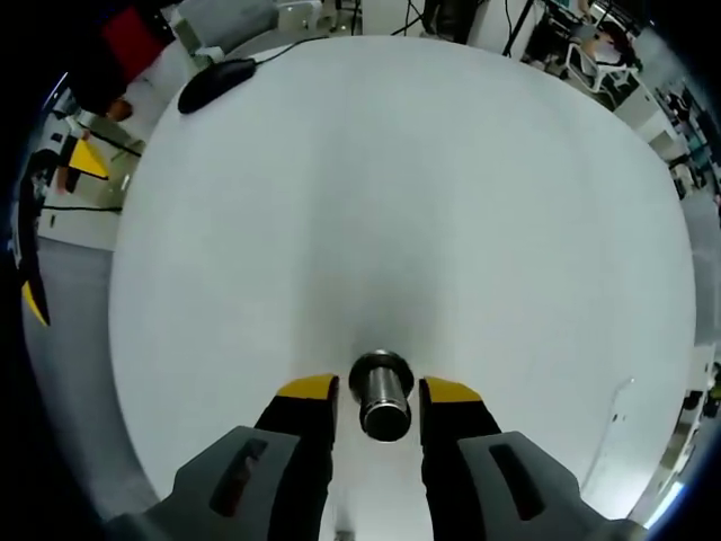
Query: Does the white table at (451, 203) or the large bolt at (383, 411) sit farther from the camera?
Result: white table
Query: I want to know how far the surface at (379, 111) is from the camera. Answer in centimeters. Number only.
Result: 16.5
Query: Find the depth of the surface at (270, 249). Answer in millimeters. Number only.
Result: 149
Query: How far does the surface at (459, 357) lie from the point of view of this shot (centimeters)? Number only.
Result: 13.7
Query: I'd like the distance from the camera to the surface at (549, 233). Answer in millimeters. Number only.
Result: 149
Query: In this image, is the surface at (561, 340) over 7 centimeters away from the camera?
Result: Yep
